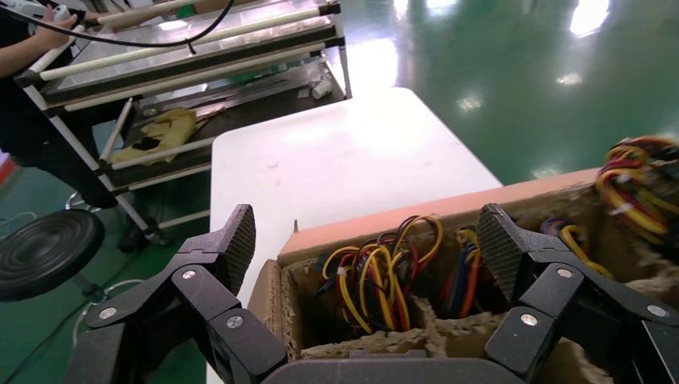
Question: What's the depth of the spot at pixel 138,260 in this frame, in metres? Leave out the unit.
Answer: 1.74

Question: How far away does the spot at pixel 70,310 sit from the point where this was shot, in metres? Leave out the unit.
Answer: 1.60

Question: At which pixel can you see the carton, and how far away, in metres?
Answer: 447,213, 0.29 m

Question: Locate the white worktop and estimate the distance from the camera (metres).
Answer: 335,153, 0.84 m

